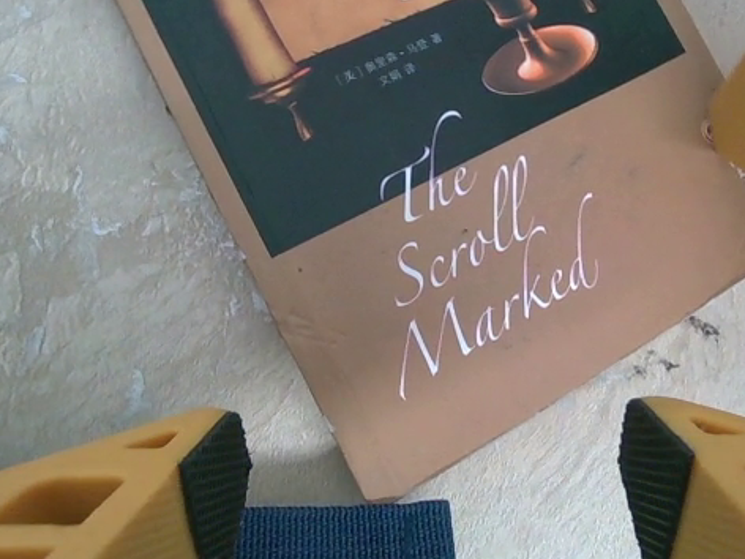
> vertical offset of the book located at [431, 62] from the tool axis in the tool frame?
3.3 cm up
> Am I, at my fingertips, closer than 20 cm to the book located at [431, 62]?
yes
